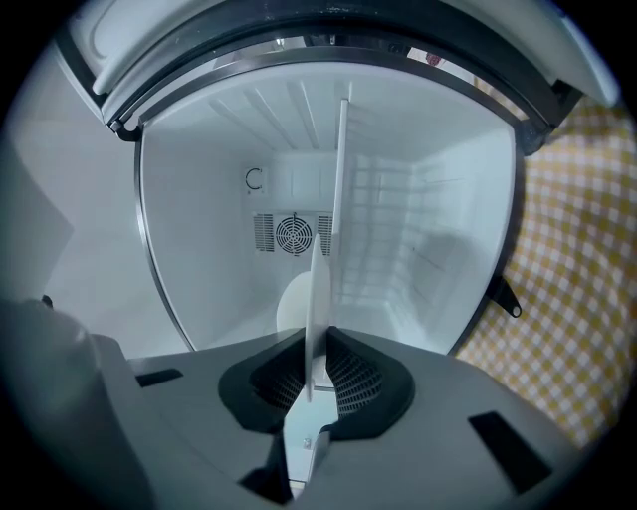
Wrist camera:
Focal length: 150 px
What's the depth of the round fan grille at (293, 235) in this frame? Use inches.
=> It's about 12.7 in away.
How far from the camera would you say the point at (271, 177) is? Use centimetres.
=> Roughly 28.8 cm from the viewpoint.
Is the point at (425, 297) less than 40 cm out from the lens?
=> yes
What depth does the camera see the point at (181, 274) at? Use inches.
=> Somewhere near 7.3 in.
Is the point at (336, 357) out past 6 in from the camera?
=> no
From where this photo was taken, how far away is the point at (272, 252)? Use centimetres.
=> I'd say 34.8 cm.
